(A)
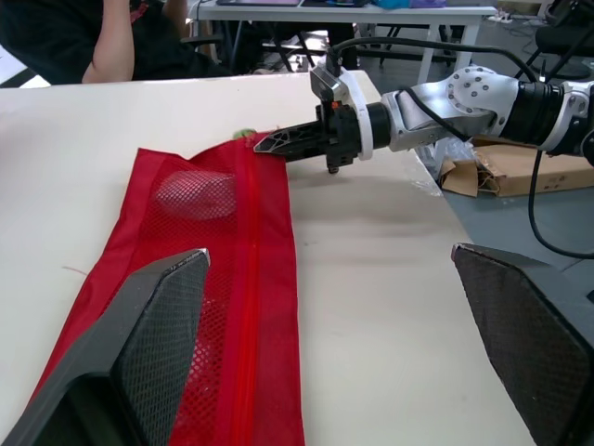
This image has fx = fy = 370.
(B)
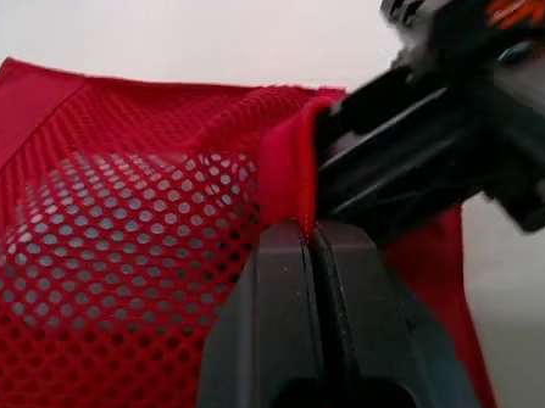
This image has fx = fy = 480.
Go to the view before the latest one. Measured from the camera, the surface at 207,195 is 344 mm away.
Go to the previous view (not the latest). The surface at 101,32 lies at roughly 842 mm from the camera.
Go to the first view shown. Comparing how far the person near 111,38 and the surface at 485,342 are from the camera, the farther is the person near 111,38.
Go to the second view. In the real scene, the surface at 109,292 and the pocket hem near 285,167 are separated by 52 mm, point to point.
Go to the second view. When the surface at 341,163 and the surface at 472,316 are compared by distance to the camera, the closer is the surface at 341,163.
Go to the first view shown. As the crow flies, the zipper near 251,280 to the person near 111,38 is 833 mm.
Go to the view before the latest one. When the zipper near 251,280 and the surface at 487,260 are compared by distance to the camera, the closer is the surface at 487,260.
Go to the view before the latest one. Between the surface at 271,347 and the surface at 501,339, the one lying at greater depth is the surface at 271,347.
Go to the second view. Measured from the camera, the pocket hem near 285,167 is 117 mm away.
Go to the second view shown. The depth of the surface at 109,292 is 115 mm.
